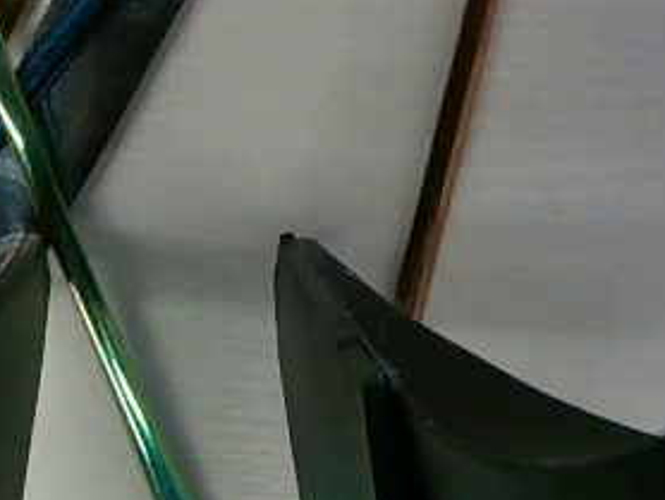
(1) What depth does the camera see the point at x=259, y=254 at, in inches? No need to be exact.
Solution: 6 in.
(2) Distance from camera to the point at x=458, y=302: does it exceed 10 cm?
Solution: Yes.
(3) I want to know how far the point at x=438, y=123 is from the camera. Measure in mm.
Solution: 145 mm.
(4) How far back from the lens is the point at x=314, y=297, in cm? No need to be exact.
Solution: 12 cm.
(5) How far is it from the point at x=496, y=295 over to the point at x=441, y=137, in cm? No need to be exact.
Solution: 3 cm.
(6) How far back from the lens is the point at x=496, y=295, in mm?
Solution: 160 mm.
